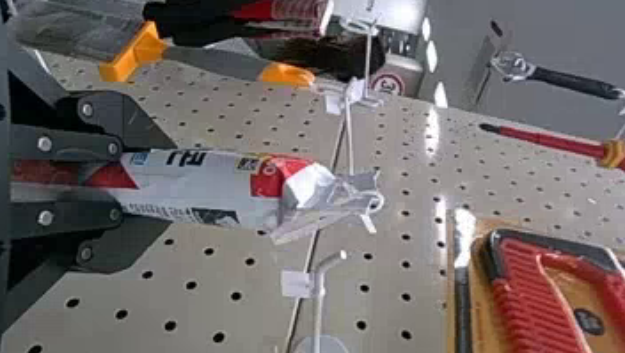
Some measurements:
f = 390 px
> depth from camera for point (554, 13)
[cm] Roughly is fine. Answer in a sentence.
The depth is 266 cm.
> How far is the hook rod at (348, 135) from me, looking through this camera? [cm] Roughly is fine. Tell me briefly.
39 cm from the camera.
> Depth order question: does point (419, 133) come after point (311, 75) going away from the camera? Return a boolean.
true
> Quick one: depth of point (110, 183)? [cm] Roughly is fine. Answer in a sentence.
Its depth is about 12 cm.
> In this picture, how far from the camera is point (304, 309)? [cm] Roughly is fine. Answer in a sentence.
That's 25 cm.
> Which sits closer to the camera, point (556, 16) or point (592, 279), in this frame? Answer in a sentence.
It looks like point (592, 279) is nearer.
